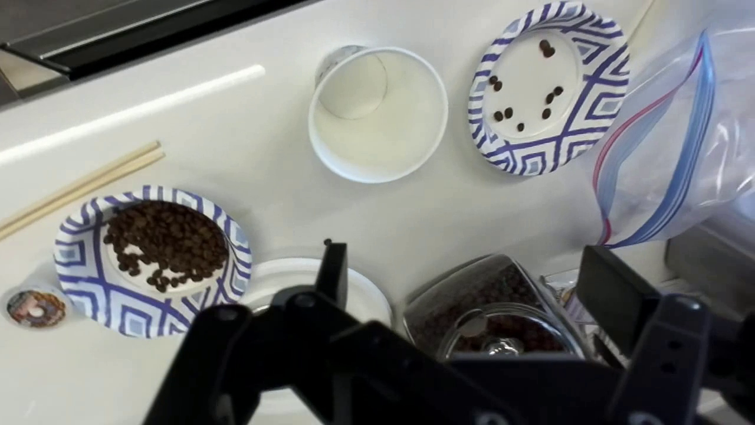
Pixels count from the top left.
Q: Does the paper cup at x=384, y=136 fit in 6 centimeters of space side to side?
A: no
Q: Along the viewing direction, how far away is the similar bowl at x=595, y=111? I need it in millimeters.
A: Close to 406 millimeters.
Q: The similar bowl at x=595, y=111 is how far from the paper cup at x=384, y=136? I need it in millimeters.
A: Roughly 200 millimeters in a straight line.
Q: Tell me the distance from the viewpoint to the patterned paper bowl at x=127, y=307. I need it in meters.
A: 0.387 meters, roughly.
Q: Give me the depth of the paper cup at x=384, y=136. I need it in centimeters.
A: Maybe 39.8 centimeters.
